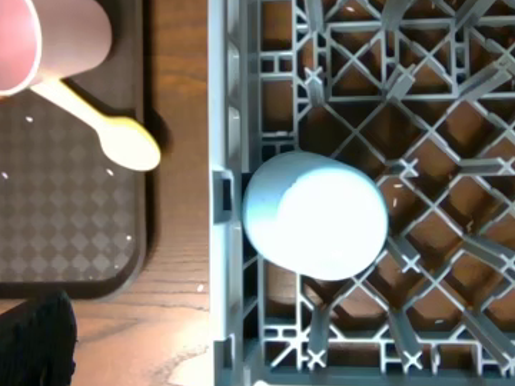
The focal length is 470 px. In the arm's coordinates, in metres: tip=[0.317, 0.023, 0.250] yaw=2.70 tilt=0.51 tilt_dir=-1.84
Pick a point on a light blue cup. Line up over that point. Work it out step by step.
Light blue cup: pixel (315, 208)
Where the gripper would land: (319, 249)
Gap right in the image ≈ -0.002 m
Gap up in the image ≈ 0.020 m
Image right, in the arm's axes = (cos(yaw), sin(yaw)) = (cos(2.70), sin(2.70)) = (-0.904, 0.427)
Image up, in the arm's axes = (-sin(yaw), cos(yaw)) = (-0.427, -0.904)
Move = gap right · image right + gap up · image up = -0.002 · (-0.904, 0.427) + 0.020 · (-0.427, -0.904) = (-0.007, -0.019) m
New position = tip + move = (0.317, 0.023) + (-0.007, -0.019) = (0.310, 0.004) m
Length of the move = √((-0.007)² + (-0.019)²) = 0.02025 m
Lined up before moving (within 0.02 m)? 0.02025 ≥ 0.02, so no
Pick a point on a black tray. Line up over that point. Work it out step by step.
Black tray: pixel (42, 230)
Where the gripper would land: (319, 249)
Gap right in the image ≈ -0.228 m
Gap up in the image ≈ -0.006 m, ignoring height (the point only appears above the landing spot because of the viewpoint)
Image right, in the arm's axes = (cos(yaw), sin(yaw)) = (cos(2.70), sin(2.70)) = (-0.904, 0.427)
Image up, in the arm's axes = (-sin(yaw), cos(yaw)) = (-0.427, -0.904)
Move = gap right · image right + gap up · image up = -0.228 · (-0.904, 0.427) + (-0.006) · (-0.427, -0.904) = (0.209, -0.092) m
New position = tip + move = (0.317, 0.023) + (0.209, -0.092) = (0.526, -0.069) m
Length of the move = √(0.209² + (-0.092)²) = 0.228 m
Lined up before moving (within 0.02 m)? 0.228 ≥ 0.02, so no
